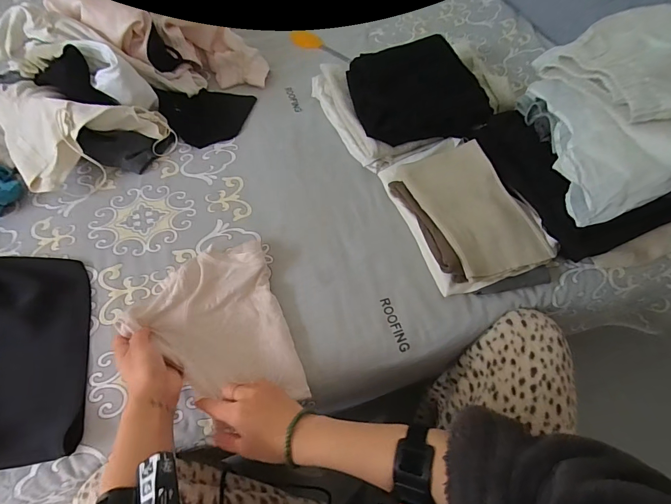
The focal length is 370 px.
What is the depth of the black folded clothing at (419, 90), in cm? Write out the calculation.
Opposite edges: (354, 113), (477, 79)
True size ≈ 25.5 cm
Apparent size = √((477 - 354)² + (113 - 79)²) = 128 px
Depth = focal length · true size / apparent size = 370 · 25.5 / 128 = 73.7 cm
